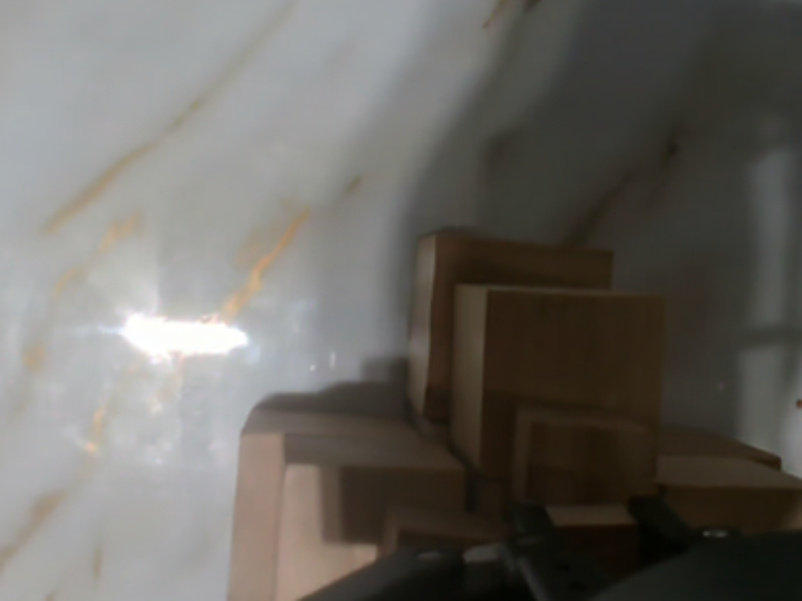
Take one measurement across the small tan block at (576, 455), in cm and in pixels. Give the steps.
Actual size ≈ 3.6 cm
Opposite edges: (513, 455), (655, 455)
Size in the image = 655 - 513 = 142 px
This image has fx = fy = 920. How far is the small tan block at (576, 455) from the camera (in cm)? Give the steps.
Distance = focal length · actual size / size in the image = 920 · 3.6 / 142 = 23.3 cm
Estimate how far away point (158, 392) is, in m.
0.336
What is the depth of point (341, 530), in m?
0.237
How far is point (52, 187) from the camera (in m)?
0.329
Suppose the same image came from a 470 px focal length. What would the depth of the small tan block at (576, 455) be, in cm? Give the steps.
Distance = focal length · actual size / size in the image = 470 · 3.6 / 142 = 11.9 cm
